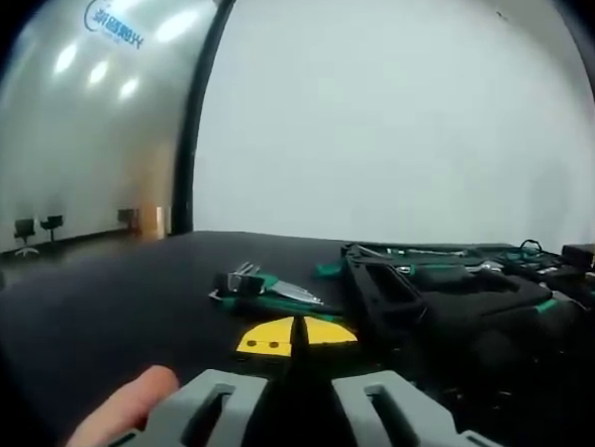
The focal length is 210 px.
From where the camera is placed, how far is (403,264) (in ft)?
0.779

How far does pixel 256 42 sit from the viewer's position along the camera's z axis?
58.4 centimetres

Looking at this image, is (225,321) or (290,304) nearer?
(225,321)

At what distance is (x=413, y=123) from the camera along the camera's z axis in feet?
1.824

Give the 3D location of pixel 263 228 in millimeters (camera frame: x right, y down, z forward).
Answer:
(-105, 14, 650)

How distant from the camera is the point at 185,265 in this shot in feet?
0.915

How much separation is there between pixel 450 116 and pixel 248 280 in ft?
2.569

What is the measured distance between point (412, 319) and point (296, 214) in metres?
0.524

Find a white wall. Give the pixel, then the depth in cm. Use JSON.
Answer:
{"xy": [402, 113], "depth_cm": 55.7}

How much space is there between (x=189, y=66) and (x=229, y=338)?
83.2cm

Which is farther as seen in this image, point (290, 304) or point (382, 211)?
point (382, 211)

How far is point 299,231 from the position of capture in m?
0.638

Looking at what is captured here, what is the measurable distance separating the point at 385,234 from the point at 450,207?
0.816 ft

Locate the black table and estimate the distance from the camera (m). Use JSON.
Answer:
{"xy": [130, 294], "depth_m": 0.167}

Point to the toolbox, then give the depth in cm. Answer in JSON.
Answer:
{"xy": [433, 294], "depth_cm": 15.1}

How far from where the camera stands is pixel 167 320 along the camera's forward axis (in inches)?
5.56

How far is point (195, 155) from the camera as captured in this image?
648 mm

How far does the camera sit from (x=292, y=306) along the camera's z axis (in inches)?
6.92

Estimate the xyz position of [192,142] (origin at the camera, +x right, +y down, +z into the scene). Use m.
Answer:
(-0.359, -0.274, 0.628)
